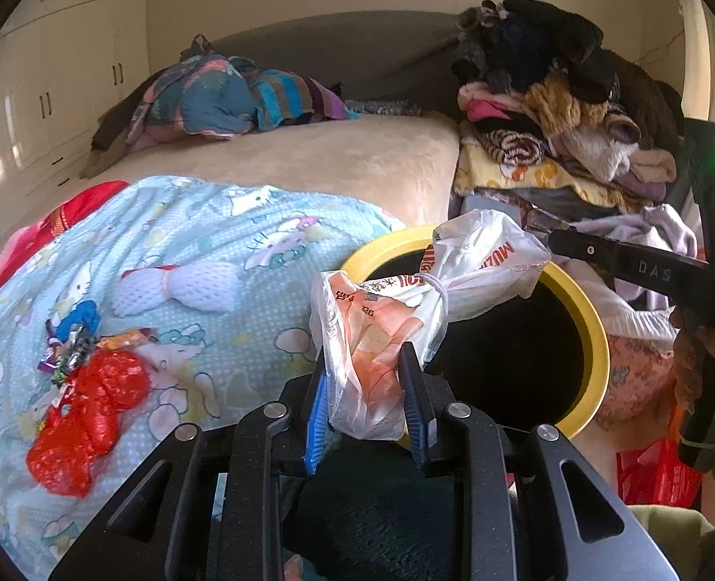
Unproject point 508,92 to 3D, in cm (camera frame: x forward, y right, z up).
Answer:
(68.8, 47.6, 62.5)

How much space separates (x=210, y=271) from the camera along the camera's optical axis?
0.835ft

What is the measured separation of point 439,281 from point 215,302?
20.5 cm

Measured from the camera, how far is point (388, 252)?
307 millimetres

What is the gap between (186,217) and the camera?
1.257 feet

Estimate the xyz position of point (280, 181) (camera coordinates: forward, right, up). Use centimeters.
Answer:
(54.8, -15.5, 21.7)

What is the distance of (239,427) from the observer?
2.71 inches

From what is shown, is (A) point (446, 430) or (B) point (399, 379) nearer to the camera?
(A) point (446, 430)

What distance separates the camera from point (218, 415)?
18.2 centimetres

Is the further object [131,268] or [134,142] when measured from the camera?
[134,142]

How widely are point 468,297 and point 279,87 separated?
3.840 ft

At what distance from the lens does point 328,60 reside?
1246mm

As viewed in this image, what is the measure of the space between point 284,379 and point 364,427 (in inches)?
4.73

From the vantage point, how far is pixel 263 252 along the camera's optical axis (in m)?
0.33

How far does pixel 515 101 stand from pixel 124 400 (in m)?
1.12

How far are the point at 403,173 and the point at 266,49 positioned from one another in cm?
156.9

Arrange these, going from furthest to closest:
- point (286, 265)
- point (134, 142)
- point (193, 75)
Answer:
1. point (134, 142)
2. point (193, 75)
3. point (286, 265)

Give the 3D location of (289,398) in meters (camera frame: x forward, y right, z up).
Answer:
(0.087, -0.021, -0.034)

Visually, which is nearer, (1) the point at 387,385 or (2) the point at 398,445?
(1) the point at 387,385

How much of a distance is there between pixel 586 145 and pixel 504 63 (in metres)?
0.37

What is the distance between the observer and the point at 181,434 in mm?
64

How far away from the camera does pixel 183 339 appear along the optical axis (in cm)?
23.3

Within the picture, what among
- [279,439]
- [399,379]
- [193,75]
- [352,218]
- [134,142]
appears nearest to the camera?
[279,439]
